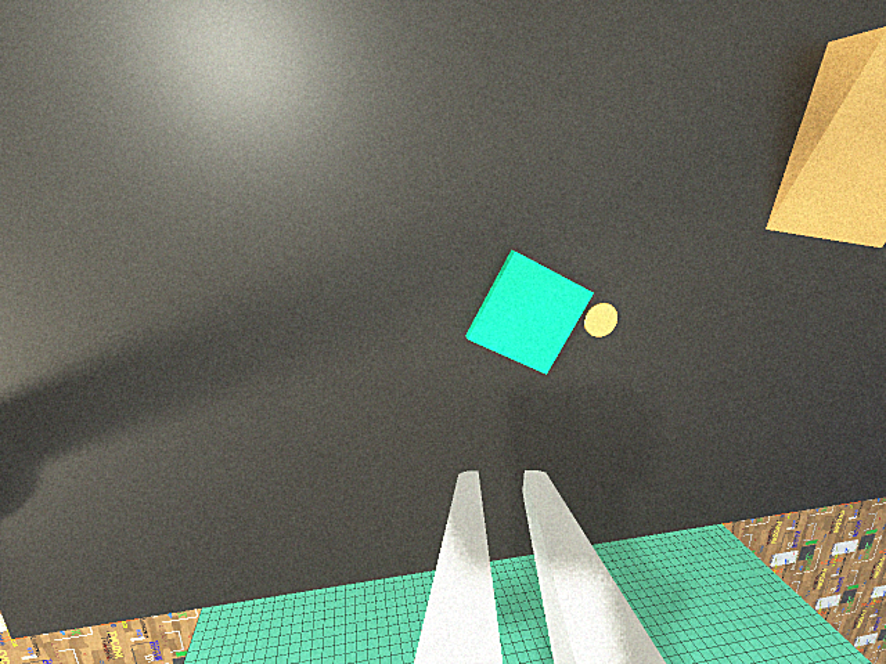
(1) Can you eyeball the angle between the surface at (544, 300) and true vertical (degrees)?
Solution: About 90°.
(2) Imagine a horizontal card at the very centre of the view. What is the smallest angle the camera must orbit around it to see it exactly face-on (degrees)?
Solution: About 21°.
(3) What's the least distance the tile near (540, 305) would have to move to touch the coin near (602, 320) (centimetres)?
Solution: About 0.7 cm.
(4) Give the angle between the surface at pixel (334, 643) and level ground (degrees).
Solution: About 90°.
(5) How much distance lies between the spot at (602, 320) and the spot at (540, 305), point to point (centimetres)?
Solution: About 5.0 cm.
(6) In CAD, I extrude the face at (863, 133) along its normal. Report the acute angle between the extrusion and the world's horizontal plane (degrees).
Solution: About 73°.
